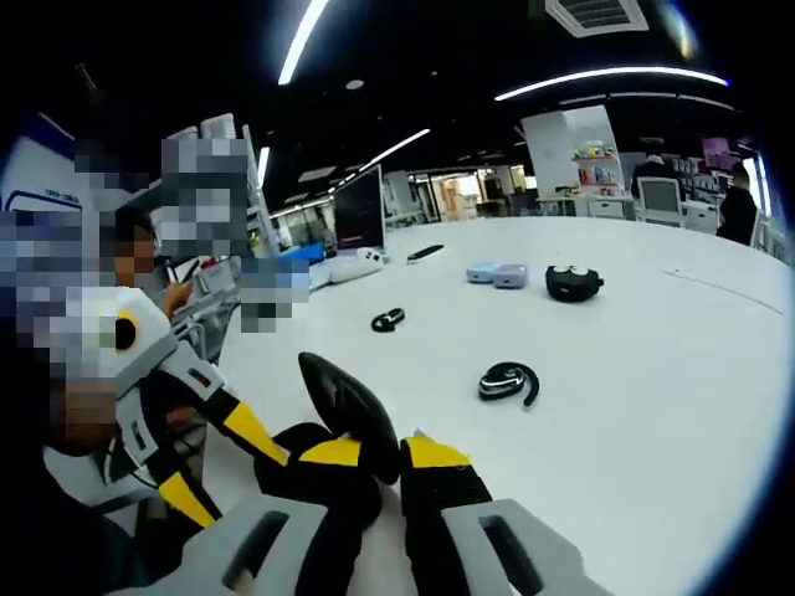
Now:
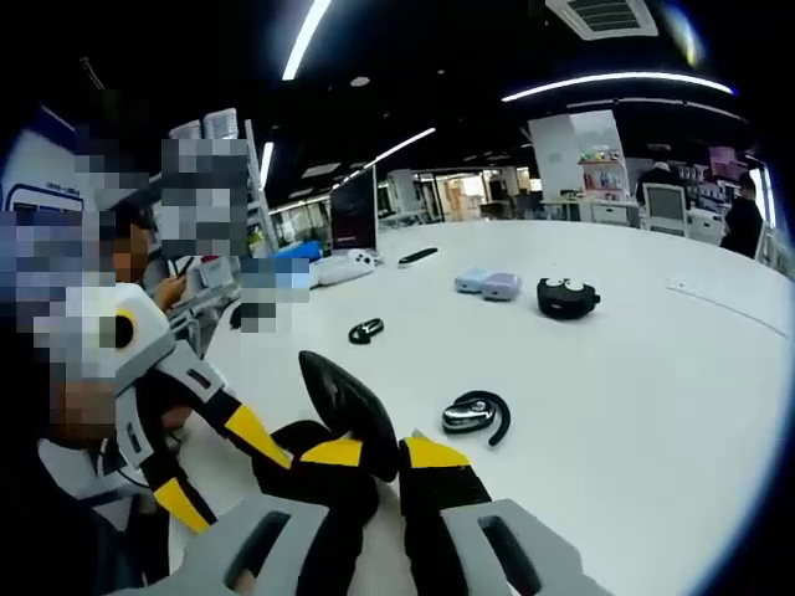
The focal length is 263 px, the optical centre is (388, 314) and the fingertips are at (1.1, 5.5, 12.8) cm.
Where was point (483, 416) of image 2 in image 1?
[514, 382]
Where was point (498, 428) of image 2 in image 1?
[528, 394]
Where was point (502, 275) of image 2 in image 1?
[511, 265]
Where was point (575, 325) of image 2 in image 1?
[583, 308]
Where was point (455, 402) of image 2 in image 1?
[487, 373]
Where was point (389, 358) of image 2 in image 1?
[411, 345]
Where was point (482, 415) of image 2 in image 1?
[513, 381]
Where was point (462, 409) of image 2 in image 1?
[494, 378]
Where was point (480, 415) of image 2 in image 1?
[510, 381]
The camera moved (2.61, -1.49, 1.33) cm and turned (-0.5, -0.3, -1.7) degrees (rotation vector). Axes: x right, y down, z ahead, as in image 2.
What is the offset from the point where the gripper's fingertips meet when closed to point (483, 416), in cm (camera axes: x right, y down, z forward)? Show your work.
Match in image 1: (514, 382)
Lens distortion: noticeable, but triangulation still works here
Without the rotation = (514, 382) rotated by (0.5, 0.3, 1.7) degrees = (513, 383)
Parallax in y = 383 - 416 = -33 px
Pixels from centre = 383 - 314 = 69 px
Depth = (focal length × move down - pixels from centre × move ahead) / parallax = (263 × (-1.49) - 69 × 1.33) / (-33) = (-391.87 - 91.77) / (-33) = -483.64 / (-33) = 14.7 cm
Right of the camera ≈ 5.9 cm
Down from the camera ≈ 6.4 cm
Offset = (right, down, depth) - fingertips = (5.9, 6.4, 14.7) - (1.1, 5.5, 12.8) = (4.8, 0.9, 1.9) cm
If I closed now, would that point be between the fingertips? no
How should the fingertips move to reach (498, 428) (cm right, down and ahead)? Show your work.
Match in image 1: (528, 394)
Lens distortion: too large to triangulate
Depth by eye ≈ 13.3 cm
Right of the camera ≈ 6.4 cm
Down from the camera ≈ 6.7 cm
Offset = (right, down, depth) - fingertips = (6.4, 6.7, 13.3) - (1.1, 5.5, 12.8) = (5.3, 1.2, 0.5) cm
If I closed now, would that point be between the fingertips? no
